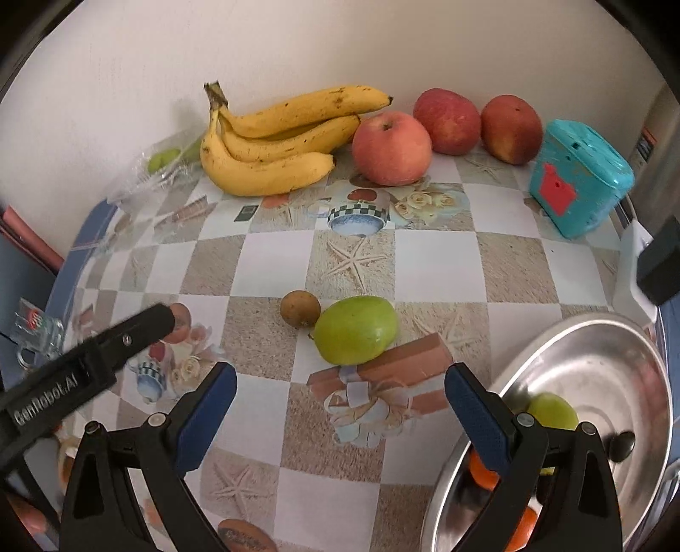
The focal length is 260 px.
> Let me know whether the green mango exceeds 1in in width. Answer yes or no.
yes
> Next, the distance between the small brown fruit seen at [299, 308] and the green mango seen at [355, 330]. I need it in inches. Tell me briefly.
Looks like 1.7in.
> Which sits in front relative to the camera, the green mango or the small brown fruit? Tell me briefly.
The green mango, it seems.
